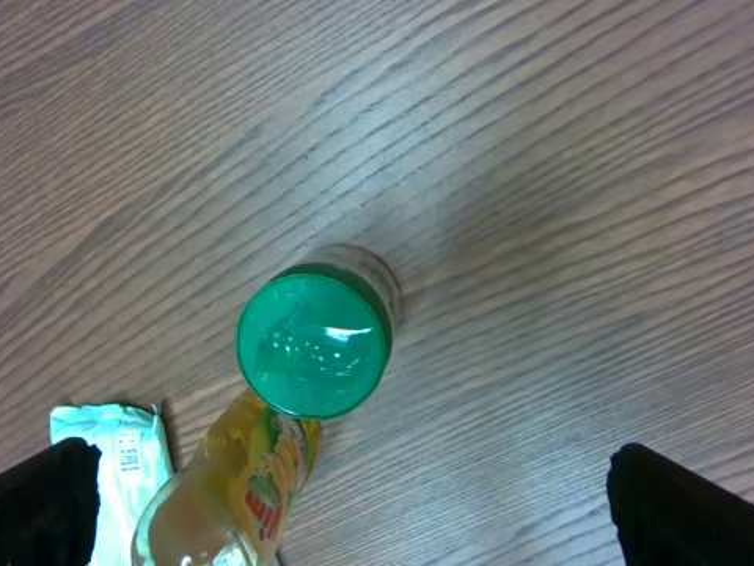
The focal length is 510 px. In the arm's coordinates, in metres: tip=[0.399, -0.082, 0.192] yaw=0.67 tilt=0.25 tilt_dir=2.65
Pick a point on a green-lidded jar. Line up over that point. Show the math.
Green-lidded jar: pixel (319, 316)
Going straight down, the gripper lands at: (403, 272)
Error right in the image ≈ -0.032 m
Error up in the image ≈ -0.003 m
Image right, in the arm's axes = (cos(yaw), sin(yaw)) = (cos(0.67), sin(0.67)) = (0.784, 0.621)
Image up, in the arm's axes = (-sin(yaw), cos(yaw)) = (-0.621, 0.784)
Move = error right × image right + error up × image up = -0.032 × (0.784, 0.621) + (-0.003) × (-0.621, 0.784) = (-0.023, -0.022) m
Target = tip + move = (0.399, -0.082) + (-0.023, -0.022) = (0.376, -0.104) m
Length of the move = √((-0.023)² + (-0.022)²) = 0.032 m
Lined up before moving (within 0.02 m)? 0.032 ≥ 0.02, so no
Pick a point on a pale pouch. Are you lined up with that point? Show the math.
Pale pouch: pixel (124, 430)
Going straight down, the gripper lands at: (403, 272)
Error right in the image ≈ -0.167 m
Error up in the image ≈ -0.098 m
Image right, in the arm's axes = (cos(yaw), sin(yaw)) = (cos(0.67), sin(0.67)) = (0.784, 0.621)
Image up, in the arm's axes = (-sin(yaw), cos(yaw)) = (-0.621, 0.784)
Move = error right × image right + error up × image up = -0.167 × (0.784, 0.621) + (-0.098) × (-0.621, 0.784) = (-0.070, -0.181) m
Target = tip + move = (0.399, -0.082) + (-0.070, -0.181) = (0.329, -0.263) m
Length of the move = √((-0.070)² + (-0.181)²) = 0.194 m
Lined up (within 0.02 m)? 0.194 ≥ 0.02, so no
